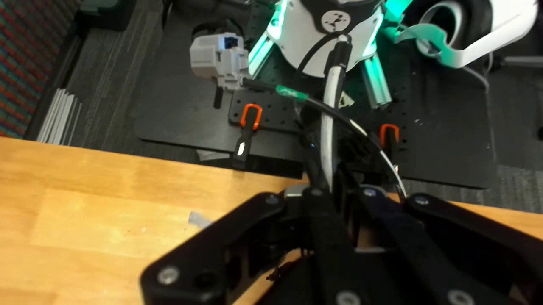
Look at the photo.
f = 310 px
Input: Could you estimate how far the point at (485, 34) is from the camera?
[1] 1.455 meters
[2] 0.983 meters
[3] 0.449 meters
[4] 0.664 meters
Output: 3
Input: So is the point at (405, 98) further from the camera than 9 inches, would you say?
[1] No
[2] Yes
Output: 2
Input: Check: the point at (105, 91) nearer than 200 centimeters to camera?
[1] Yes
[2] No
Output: 1
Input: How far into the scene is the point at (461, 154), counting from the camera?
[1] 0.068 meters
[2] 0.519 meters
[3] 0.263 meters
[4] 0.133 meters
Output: 2
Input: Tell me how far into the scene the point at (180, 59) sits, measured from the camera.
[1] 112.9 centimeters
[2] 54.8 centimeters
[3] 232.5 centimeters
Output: 2
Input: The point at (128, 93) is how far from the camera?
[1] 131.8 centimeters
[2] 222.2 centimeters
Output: 1
